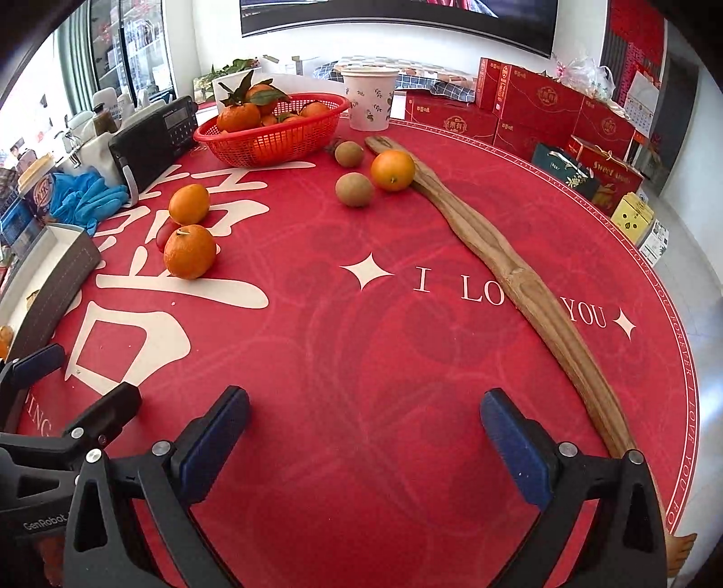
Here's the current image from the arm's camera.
**What distance separates the paper cup at x=368, y=102 from the camera? Round it. Answer in a sentence.**
It's about 27 cm away.

**What distance separates the long wooden stick at x=520, y=281 from the camera? Round it. Answer in a sentence.**
It's about 14 cm away.

**What distance separates the oranges at x=190, y=251 from the camera? Round it. Answer in a sentence.**
It's about 14 cm away.

